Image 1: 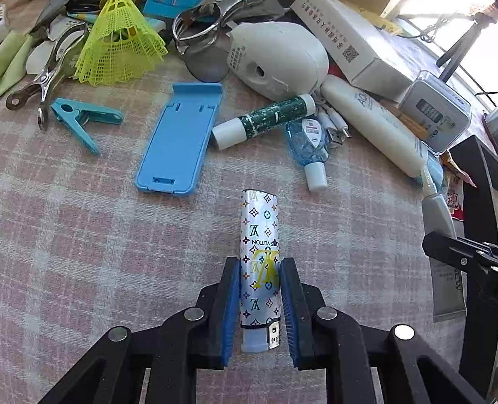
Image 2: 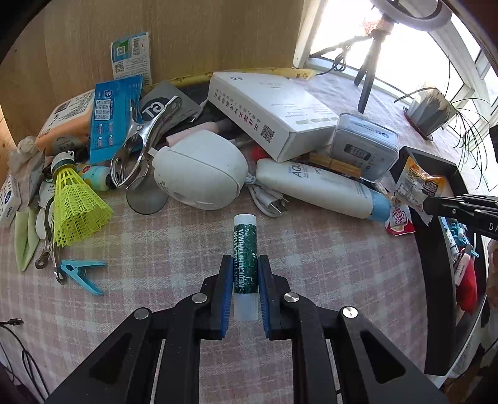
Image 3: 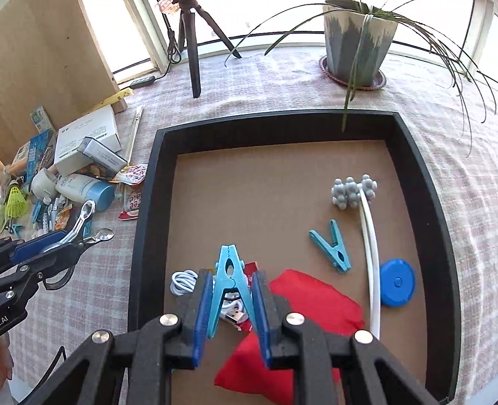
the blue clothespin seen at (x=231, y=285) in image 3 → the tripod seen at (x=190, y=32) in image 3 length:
37.4 cm
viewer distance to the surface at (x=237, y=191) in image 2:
14.0 cm
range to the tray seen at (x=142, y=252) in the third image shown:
19.3 cm
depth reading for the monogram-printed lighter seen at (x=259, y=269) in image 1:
11.5 cm
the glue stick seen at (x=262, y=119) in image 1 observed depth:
14.2 cm
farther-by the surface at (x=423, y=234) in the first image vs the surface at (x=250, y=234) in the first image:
5.8 cm
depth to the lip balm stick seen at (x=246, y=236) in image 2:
12.1 cm
